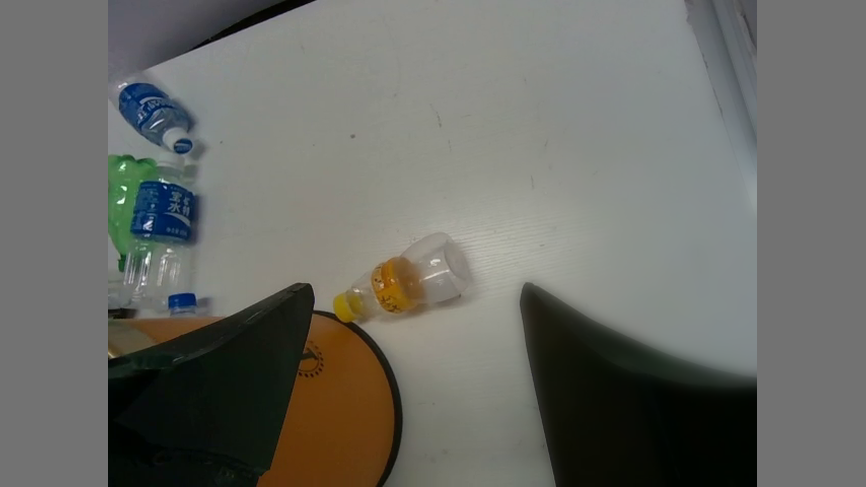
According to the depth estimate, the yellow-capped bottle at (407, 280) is 40 centimetres from the camera.
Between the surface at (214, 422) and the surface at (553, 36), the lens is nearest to the surface at (214, 422).
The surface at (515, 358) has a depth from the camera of 40 centimetres.
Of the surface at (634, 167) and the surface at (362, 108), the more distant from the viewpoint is the surface at (362, 108).
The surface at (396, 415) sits 42 centimetres from the camera.
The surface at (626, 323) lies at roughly 38 centimetres from the camera.
